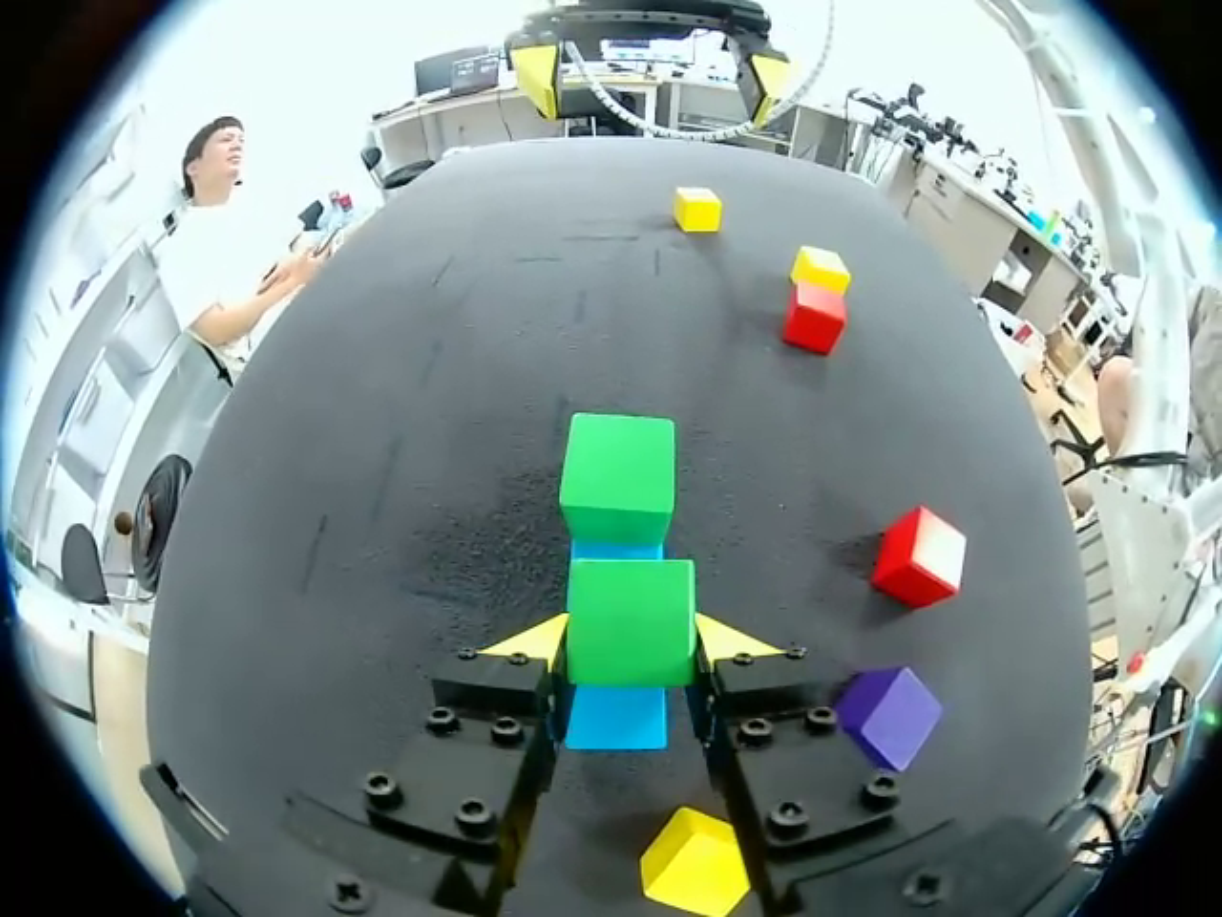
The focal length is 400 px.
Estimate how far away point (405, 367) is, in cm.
20.9
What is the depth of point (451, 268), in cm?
26.2
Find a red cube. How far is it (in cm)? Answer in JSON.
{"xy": [919, 572], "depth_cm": 12.7}
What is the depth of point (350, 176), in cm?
127.9
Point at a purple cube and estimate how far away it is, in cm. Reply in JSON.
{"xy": [888, 711], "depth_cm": 9.9}
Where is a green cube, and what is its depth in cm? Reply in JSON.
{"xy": [631, 606], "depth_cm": 8.8}
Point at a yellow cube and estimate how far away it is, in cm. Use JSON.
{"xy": [697, 209], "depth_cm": 27.0}
